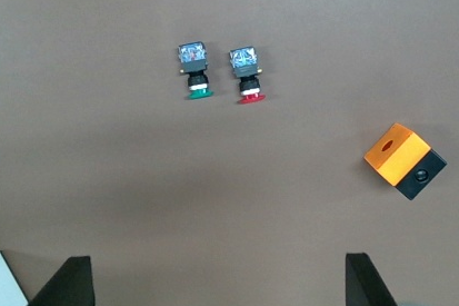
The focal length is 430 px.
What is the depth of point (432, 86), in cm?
63.4
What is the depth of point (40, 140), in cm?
65.5
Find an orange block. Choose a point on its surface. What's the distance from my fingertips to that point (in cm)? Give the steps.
Where the fingertips would meet: at (219, 262), depth ≈ 16.4 cm
Orange block: at (397, 153), depth ≈ 57.2 cm
Forward = object depth - fingertip depth = 57.2 - 16.4 = 40.8 cm
Right of the fingertips ≈ 20.9 cm
Down from the fingertips ≈ 0.4 cm
Straight-line distance = √(forward² + right² + down²) = √(40.8² + 20.9² + 0.4²) = 45.8 cm
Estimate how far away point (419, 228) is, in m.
0.668
